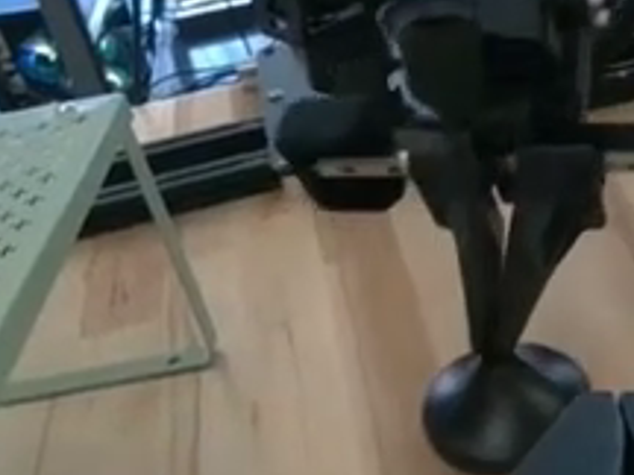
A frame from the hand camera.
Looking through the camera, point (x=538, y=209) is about 36.4 cm away.
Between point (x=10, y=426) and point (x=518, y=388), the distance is 26.7 cm.
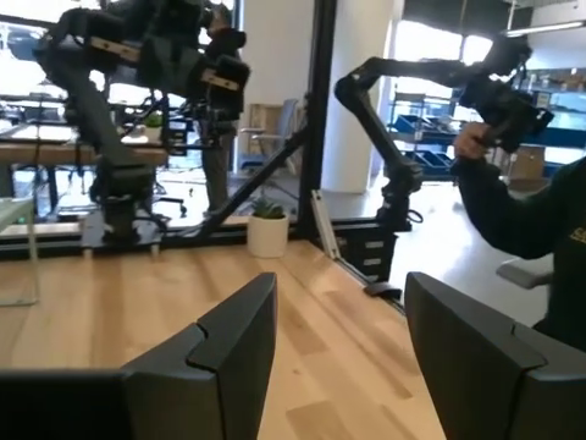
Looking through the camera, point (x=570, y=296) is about 59.0 cm away.
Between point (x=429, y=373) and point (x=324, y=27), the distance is 75.5 cm.
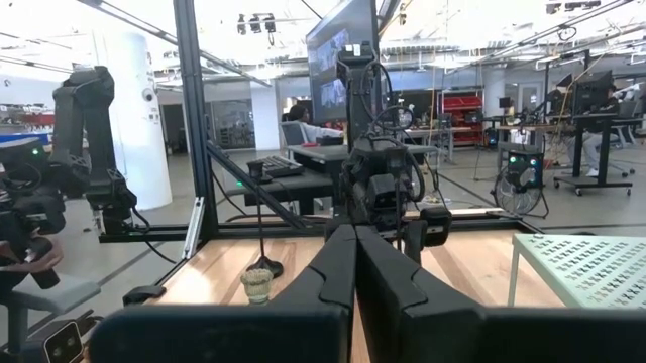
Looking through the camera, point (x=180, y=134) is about 482.4 cm away.
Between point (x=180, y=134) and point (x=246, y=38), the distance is 170.2 cm.
